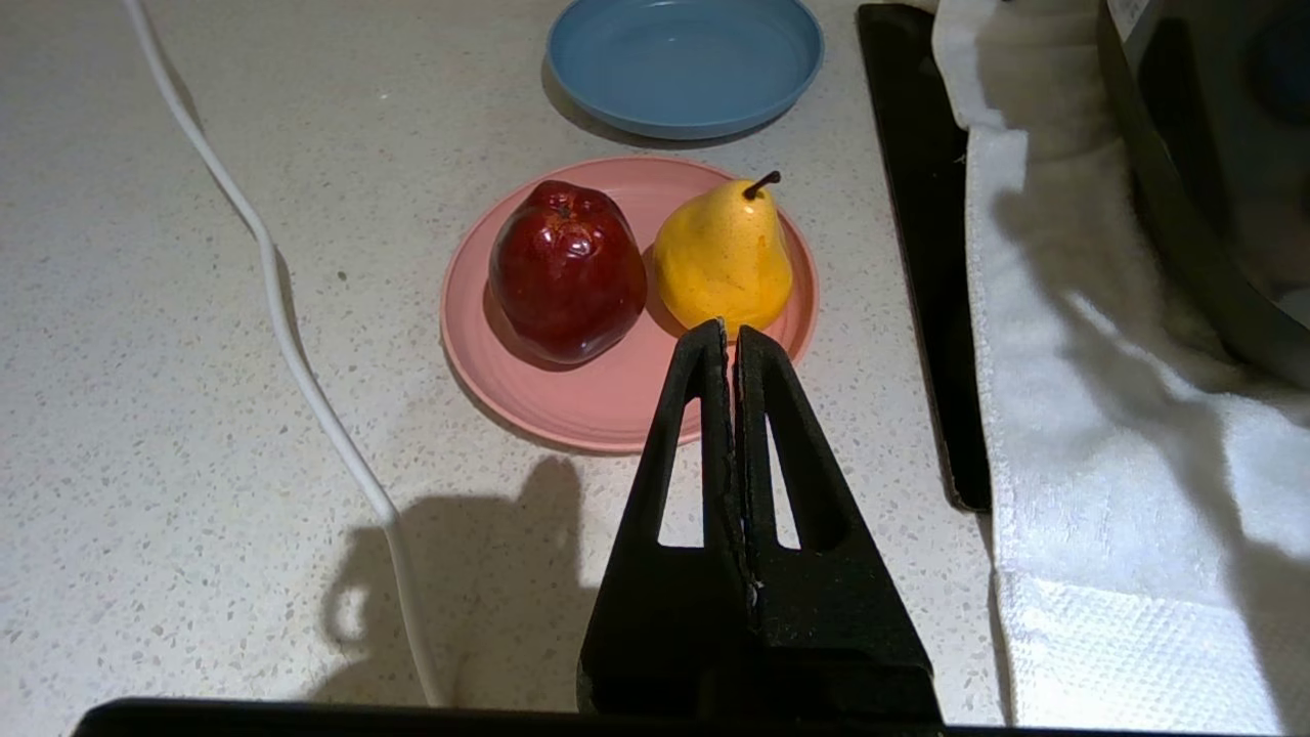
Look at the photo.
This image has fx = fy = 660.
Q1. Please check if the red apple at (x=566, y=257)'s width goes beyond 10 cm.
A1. No.

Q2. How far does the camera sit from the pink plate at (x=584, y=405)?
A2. 30.1 cm.

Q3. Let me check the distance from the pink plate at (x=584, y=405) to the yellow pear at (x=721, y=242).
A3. 9.5 cm.

